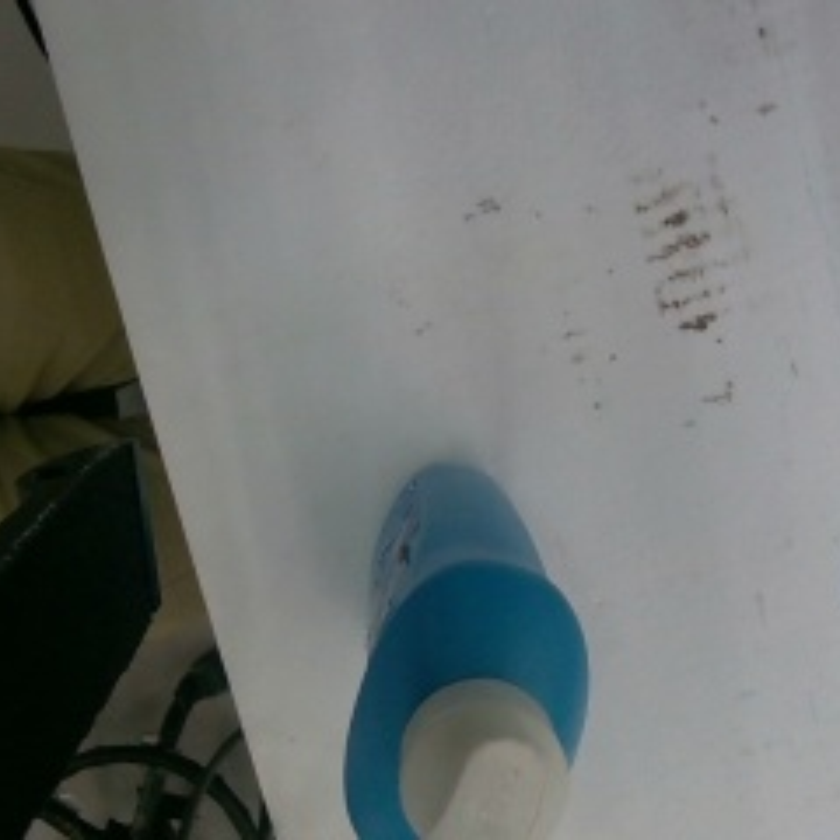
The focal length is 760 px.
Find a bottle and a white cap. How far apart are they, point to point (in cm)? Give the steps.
Bottle: pixel (467, 712), depth: about 14.1 cm
White cap: pixel (484, 768), depth: about 13.3 cm
Difference in the image plane: about 0.7 cm
Depth difference = 14.1 - 13.3 = 0.8 cm
Total distance = sqrt(difference in the image plane^2 + depth difference^2) = sqrt(0.7^2 + 0.8^2) = 1.1 cm
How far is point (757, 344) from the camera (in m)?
0.330
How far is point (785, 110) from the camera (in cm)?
32.2
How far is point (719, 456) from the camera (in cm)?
33.3
